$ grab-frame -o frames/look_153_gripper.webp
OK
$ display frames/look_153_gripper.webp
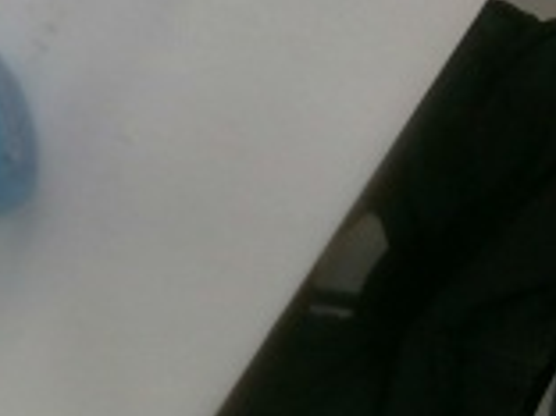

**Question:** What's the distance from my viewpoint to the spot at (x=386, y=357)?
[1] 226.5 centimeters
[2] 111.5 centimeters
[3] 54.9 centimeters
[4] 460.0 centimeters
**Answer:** [3]

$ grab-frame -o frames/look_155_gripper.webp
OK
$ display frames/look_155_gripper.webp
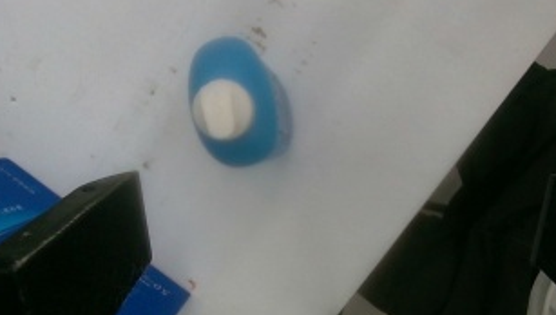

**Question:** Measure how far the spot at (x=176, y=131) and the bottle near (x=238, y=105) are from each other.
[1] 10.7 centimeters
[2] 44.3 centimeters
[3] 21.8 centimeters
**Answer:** [3]

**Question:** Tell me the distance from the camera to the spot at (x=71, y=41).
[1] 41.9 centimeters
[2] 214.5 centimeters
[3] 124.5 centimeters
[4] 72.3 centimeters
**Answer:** [1]

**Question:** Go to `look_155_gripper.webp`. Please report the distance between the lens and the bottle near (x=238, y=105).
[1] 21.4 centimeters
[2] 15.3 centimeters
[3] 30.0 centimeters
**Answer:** [1]

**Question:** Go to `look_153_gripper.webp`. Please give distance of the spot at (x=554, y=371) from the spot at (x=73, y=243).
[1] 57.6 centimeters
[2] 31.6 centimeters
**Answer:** [2]

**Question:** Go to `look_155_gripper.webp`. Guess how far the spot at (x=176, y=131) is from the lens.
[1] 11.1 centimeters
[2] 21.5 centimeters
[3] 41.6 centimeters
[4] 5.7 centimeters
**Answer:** [3]

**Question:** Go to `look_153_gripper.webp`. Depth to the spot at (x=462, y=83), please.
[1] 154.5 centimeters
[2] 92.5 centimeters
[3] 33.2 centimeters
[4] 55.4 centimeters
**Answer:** [4]

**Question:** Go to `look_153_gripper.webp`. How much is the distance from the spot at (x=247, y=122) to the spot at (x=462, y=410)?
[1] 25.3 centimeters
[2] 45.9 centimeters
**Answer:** [1]

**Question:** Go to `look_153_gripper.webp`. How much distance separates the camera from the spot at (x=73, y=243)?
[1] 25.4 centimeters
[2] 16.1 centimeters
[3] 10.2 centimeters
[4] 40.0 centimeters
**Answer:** [4]

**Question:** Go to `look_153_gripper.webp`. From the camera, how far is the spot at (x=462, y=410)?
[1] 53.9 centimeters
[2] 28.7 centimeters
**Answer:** [1]

